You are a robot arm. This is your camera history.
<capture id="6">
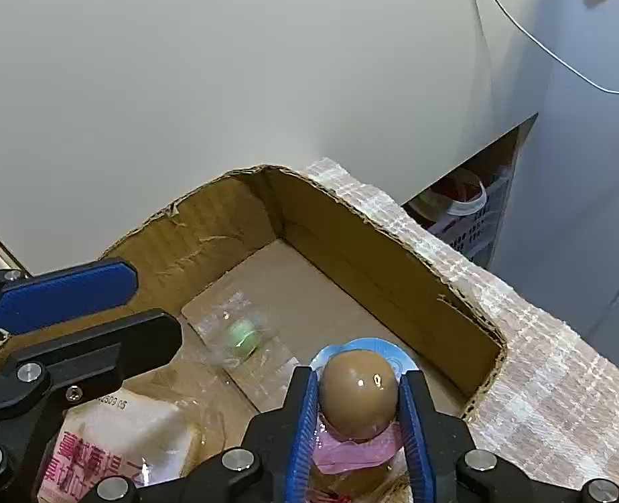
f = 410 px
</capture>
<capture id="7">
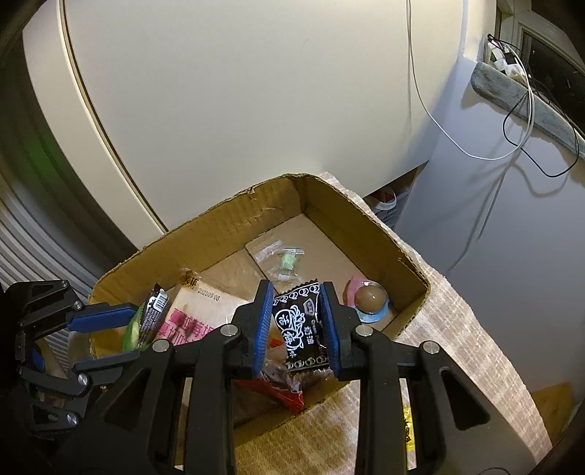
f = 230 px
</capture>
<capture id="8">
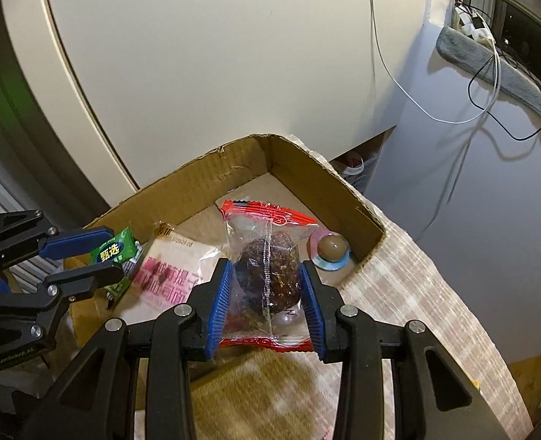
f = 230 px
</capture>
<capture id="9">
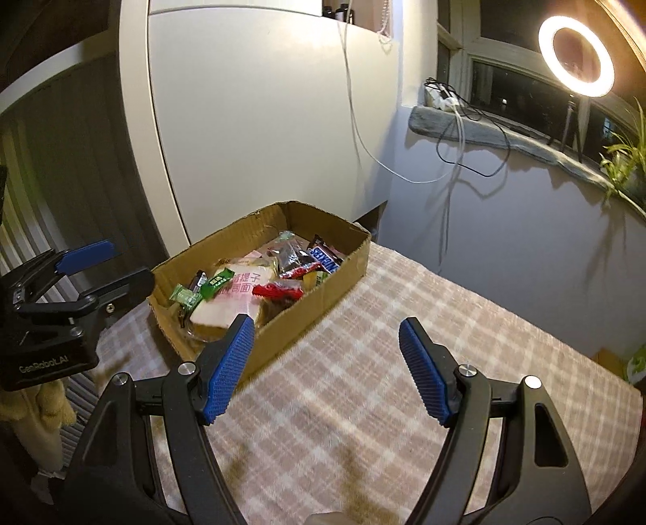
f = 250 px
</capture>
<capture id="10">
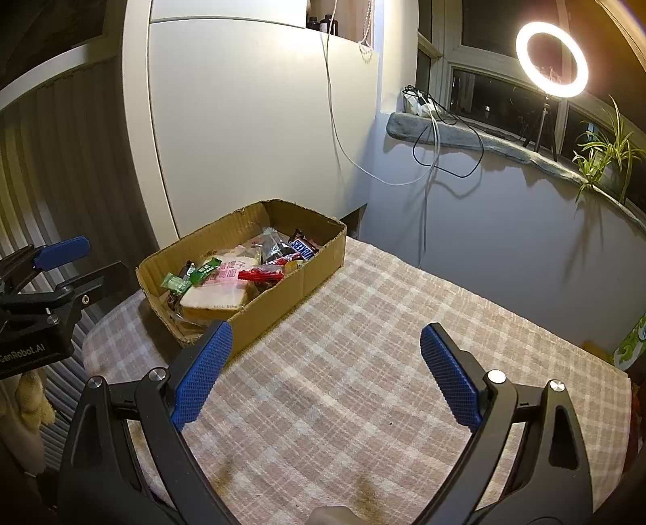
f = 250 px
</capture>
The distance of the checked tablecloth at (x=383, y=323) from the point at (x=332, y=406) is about 12.0 centimeters.
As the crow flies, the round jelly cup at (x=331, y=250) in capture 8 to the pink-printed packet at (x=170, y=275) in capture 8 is 14.1 centimeters.
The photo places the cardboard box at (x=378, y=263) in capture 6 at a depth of 18.4 centimeters.
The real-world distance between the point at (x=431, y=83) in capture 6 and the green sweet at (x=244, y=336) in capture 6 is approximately 28.8 centimeters.
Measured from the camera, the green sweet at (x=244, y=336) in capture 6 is 21.6 centimeters away.
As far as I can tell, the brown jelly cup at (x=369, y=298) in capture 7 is 17.8 centimeters from the camera.
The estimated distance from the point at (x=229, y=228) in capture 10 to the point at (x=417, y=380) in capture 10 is 33.6 centimeters.
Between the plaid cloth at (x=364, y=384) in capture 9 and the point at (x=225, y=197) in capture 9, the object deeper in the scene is the point at (x=225, y=197) in capture 9.
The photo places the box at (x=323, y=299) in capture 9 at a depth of 26.5 centimeters.
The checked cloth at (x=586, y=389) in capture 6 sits 16.3 centimeters from the camera.
